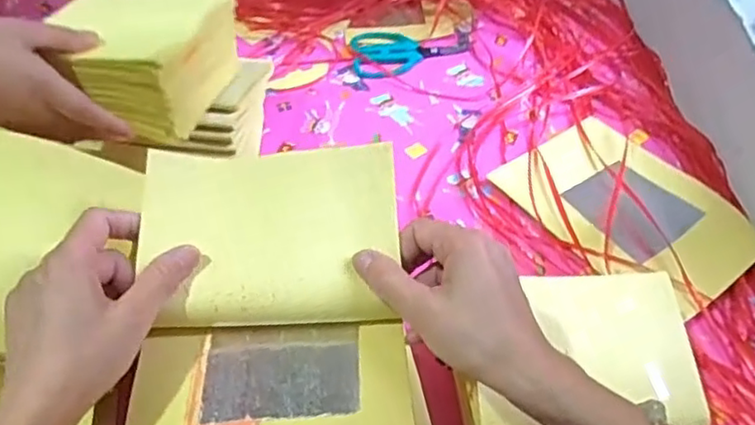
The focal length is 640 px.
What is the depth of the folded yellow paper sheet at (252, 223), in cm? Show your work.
Edge pixels: (138, 239), (399, 237)
Actual size across the view ≈ 16.5 cm
Size in the image = √((399 − 138)² + (239 − 237)²) = 261 px
Depth = focal length × actual size ÷ size in the image = 640 × 16.5 ÷ 261 = 40.5 cm
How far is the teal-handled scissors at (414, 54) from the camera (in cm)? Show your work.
Edge pixels: (349, 45), (470, 45)
Actual size across the view ≈ 15.3 cm
Size in the image = 470 − 349 = 121 px
Depth = focal length × actual size ÷ size in the image = 640 × 15.3 ÷ 121 = 80.9 cm
